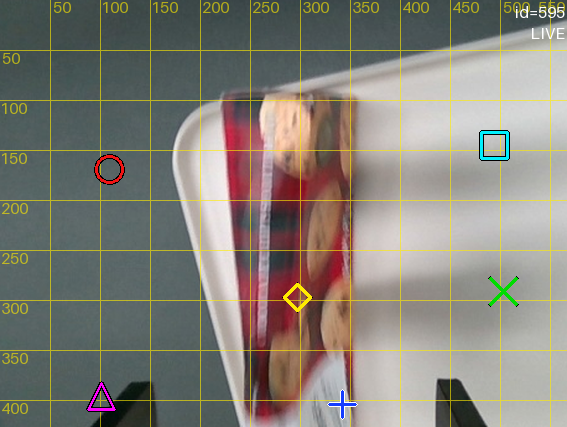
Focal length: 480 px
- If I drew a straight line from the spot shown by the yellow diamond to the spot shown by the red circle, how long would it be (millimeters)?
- 185 mm.
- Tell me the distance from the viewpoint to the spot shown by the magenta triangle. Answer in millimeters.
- 351 mm.
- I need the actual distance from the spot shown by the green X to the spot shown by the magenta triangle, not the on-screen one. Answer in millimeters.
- 283 mm.
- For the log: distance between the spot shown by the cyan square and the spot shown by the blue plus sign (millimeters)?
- 152 mm.
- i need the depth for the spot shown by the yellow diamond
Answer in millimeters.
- 181 mm.
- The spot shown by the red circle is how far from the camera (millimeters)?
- 314 mm.
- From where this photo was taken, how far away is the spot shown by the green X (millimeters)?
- 252 mm.
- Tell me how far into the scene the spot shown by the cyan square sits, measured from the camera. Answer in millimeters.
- 241 mm.
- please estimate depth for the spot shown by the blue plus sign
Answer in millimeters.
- 231 mm.
